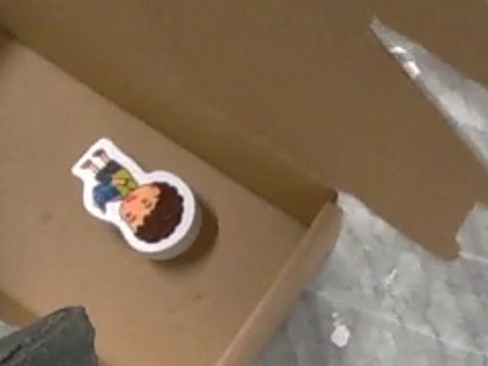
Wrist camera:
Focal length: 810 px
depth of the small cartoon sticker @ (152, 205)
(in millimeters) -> 294mm
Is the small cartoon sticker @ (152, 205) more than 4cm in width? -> no
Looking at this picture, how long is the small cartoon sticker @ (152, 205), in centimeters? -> 5.5cm
